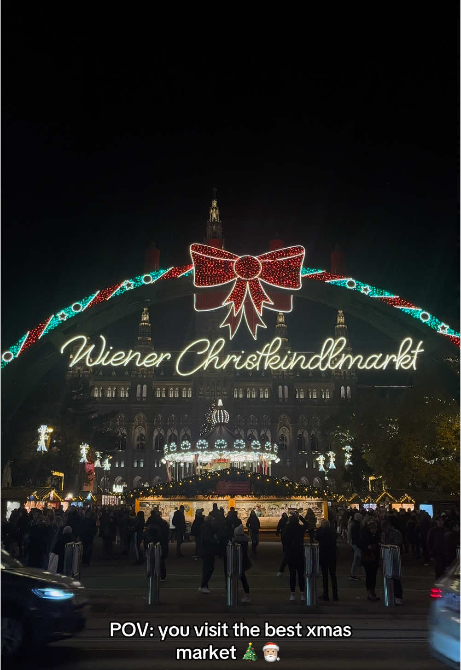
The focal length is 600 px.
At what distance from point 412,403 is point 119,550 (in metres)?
17.8

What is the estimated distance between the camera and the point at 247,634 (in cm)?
813

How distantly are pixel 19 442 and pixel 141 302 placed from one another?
633 inches

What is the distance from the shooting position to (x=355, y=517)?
44.3ft

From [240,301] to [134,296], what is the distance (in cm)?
300

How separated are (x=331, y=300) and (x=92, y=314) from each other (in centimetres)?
661

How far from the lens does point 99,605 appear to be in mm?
10336

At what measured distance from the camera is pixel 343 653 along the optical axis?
7199mm

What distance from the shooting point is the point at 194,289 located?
16.8 metres

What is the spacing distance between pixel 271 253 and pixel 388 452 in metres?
25.8

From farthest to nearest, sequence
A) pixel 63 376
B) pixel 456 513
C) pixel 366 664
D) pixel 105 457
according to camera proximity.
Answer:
pixel 105 457
pixel 63 376
pixel 456 513
pixel 366 664

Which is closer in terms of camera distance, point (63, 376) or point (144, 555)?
point (144, 555)

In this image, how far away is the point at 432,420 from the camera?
99.3 feet

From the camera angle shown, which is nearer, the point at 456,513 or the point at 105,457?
the point at 456,513

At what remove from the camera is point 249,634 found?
8164mm

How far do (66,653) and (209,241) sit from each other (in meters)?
25.8

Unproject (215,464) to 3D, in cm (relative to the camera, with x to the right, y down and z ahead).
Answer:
(-94, 826, 3800)

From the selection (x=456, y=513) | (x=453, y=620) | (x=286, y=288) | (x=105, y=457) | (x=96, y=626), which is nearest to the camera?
(x=453, y=620)

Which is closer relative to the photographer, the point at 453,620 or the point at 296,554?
the point at 453,620

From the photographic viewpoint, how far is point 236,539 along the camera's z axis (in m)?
11.8

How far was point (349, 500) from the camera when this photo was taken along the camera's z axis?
117 ft

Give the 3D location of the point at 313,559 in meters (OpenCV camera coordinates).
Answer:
(1.52, 4.13, 10.95)

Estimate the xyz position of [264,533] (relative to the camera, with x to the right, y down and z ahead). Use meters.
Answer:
(1.79, 10.38, 31.22)
